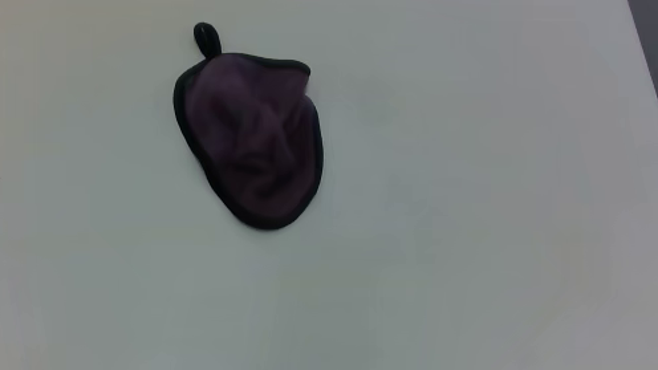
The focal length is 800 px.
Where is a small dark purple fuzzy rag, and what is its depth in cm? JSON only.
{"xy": [246, 117], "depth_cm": 59.2}
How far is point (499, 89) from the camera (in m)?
0.667
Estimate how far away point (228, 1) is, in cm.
70.2
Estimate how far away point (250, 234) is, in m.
0.575
